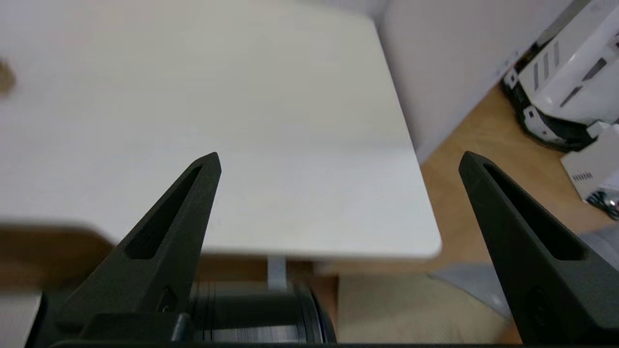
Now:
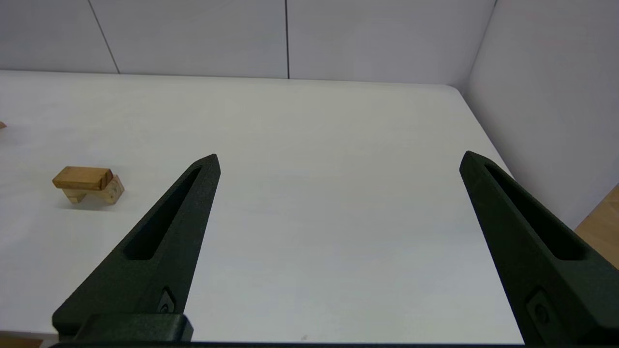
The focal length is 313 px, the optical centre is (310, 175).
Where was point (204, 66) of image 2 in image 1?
out of view
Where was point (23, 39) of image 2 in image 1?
out of view
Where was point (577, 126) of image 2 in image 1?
[447, 70]
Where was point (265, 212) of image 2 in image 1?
[182, 116]
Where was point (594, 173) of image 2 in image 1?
[449, 109]
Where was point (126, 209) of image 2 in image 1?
[25, 100]
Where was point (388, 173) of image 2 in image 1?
[299, 92]
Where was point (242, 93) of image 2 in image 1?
out of view
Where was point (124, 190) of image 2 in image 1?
[18, 80]
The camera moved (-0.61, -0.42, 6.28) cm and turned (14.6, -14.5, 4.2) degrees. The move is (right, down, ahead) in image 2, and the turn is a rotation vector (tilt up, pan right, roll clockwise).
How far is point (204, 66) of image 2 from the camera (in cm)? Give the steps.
In image 1: out of view, so can't triangulate
Depth ≈ 67.1 cm
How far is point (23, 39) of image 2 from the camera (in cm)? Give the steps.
In image 1: out of view, so can't triangulate
Depth ≈ 65.5 cm
